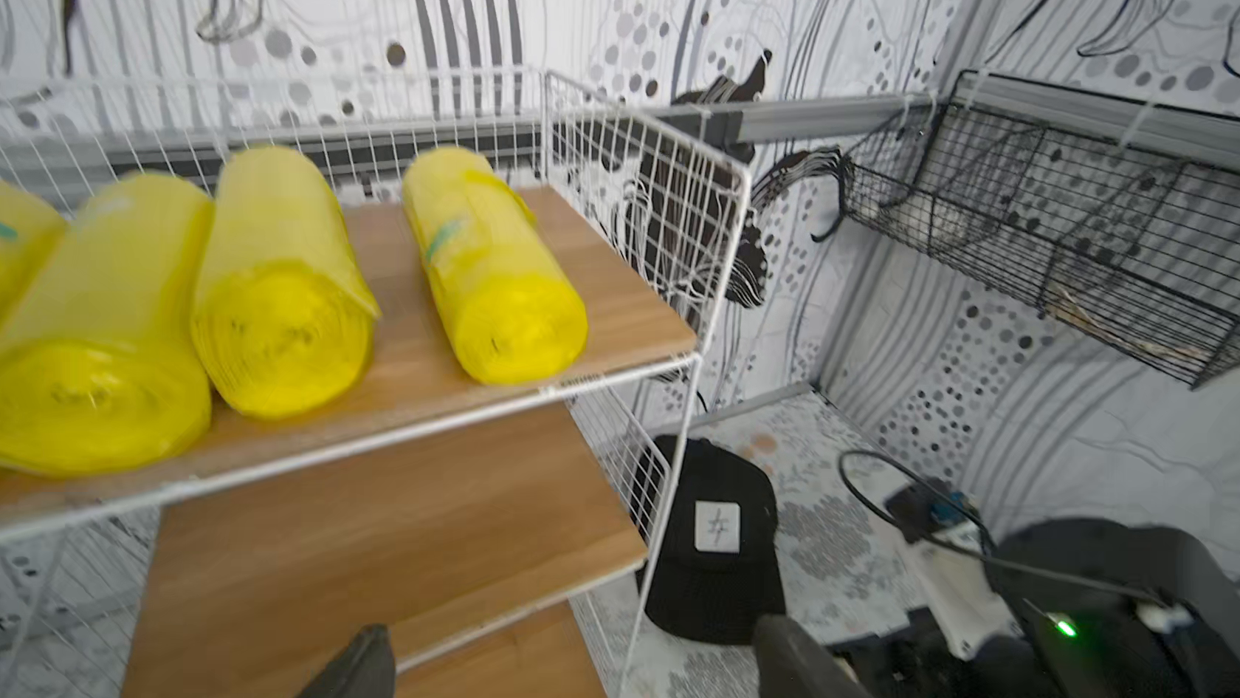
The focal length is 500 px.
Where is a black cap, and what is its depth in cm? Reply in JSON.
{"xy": [716, 588], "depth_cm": 54.3}
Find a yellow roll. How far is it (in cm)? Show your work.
Pixel: (509, 305)
Edges: (432, 292), (539, 238)
Size in pixels = sqrt((539 - 432)^2 + (292 - 238)^2) = 120 px
Actual size: about 4.4 cm
Depth = focal length * actual size / size in pixels = 500 * 4.4 / 120 = 18.3 cm
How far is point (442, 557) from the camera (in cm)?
31.3
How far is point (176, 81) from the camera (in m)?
0.344
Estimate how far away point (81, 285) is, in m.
0.147
